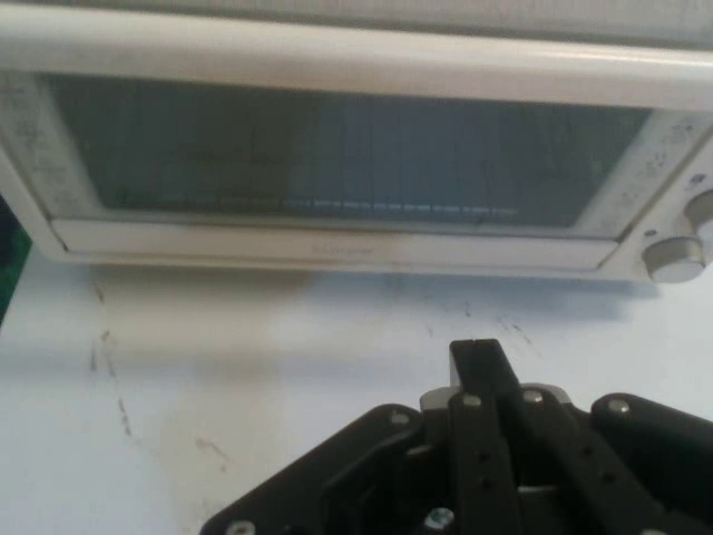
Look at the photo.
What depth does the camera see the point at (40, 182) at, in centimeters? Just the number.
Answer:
40.6
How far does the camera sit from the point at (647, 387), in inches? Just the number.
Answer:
20.3
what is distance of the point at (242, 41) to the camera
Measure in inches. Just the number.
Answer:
9.9
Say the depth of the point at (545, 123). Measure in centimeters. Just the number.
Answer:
37.0
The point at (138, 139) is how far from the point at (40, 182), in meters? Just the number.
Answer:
0.077
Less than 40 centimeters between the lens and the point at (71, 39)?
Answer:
Yes
